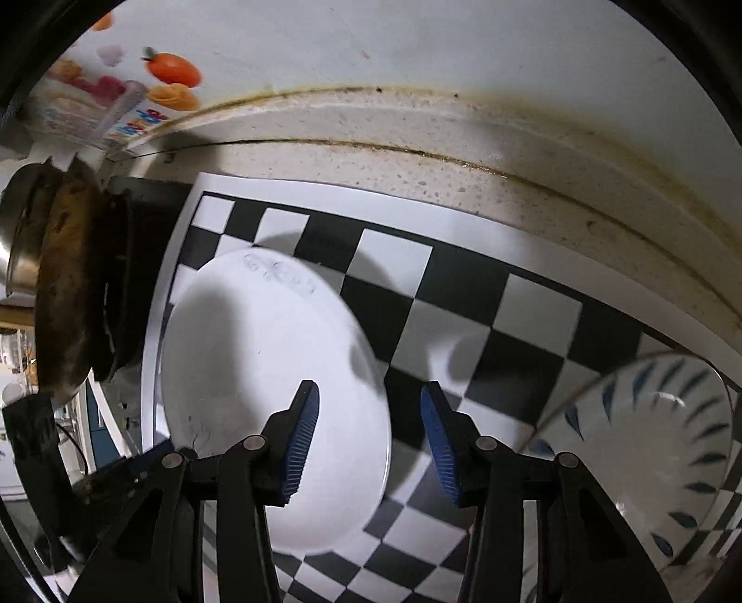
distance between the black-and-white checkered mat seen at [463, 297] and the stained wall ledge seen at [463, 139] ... 85mm
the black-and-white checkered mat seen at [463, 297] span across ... 43mm
